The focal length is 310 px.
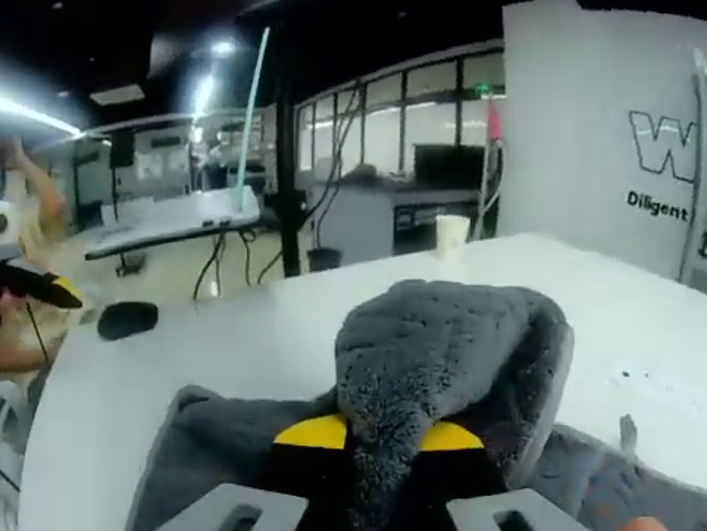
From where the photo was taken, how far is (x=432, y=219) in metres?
2.315

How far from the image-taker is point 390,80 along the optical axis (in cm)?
399.3

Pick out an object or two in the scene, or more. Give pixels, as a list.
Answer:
- grey towel (449, 365)

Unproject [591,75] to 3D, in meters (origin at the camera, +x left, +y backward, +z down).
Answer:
(-1.811, -1.529, -1.505)

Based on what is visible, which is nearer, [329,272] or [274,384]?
[274,384]

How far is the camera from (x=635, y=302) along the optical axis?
40.8 cm

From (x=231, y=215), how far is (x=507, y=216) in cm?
255.0

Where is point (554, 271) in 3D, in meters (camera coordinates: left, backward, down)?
(-0.431, -0.566, 0.010)

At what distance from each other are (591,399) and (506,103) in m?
2.690

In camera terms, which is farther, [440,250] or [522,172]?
[522,172]

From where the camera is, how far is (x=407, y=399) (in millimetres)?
87

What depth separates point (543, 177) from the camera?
2.102 meters

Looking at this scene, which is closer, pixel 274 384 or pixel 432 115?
pixel 274 384

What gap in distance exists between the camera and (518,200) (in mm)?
2316

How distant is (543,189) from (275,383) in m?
2.561

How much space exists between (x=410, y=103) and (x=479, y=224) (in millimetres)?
2258

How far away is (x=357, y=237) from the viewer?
235.2 cm

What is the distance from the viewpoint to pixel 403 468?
0.071 meters
